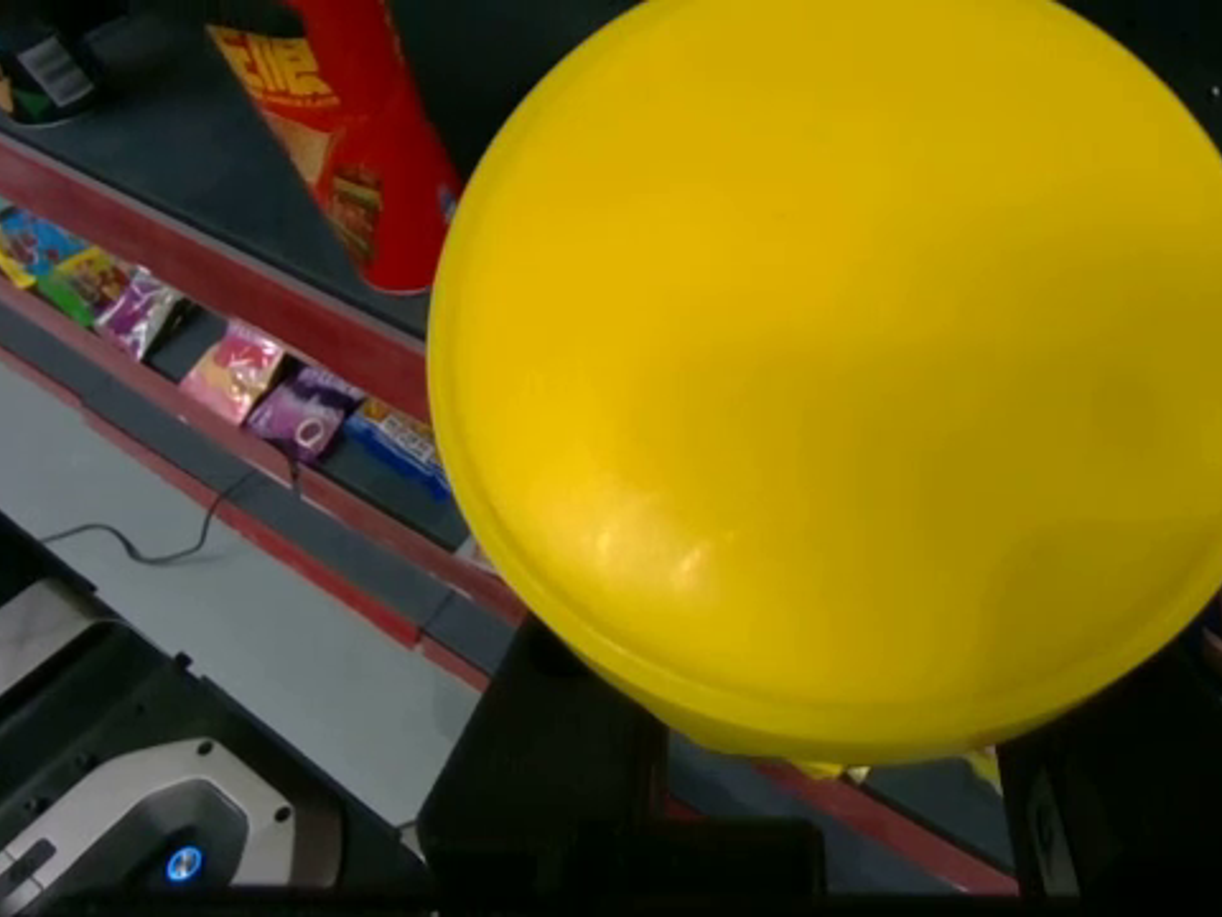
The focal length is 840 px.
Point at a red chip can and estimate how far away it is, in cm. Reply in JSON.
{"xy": [329, 85], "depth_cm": 31.6}
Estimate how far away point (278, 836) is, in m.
0.420
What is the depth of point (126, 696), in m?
0.458
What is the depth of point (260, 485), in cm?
135.4
